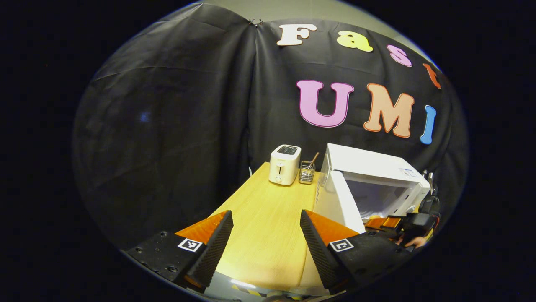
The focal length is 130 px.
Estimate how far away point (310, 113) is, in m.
0.71
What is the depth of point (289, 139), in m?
0.81
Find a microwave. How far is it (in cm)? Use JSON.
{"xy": [377, 175], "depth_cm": 26.7}
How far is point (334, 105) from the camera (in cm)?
63.1
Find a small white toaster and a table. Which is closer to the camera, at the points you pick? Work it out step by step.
Small white toaster: pixel (284, 164), depth ≈ 56.4 cm
Table: pixel (268, 235), depth ≈ 33.8 cm
Depths: 33.8 < 56.4
Answer: table
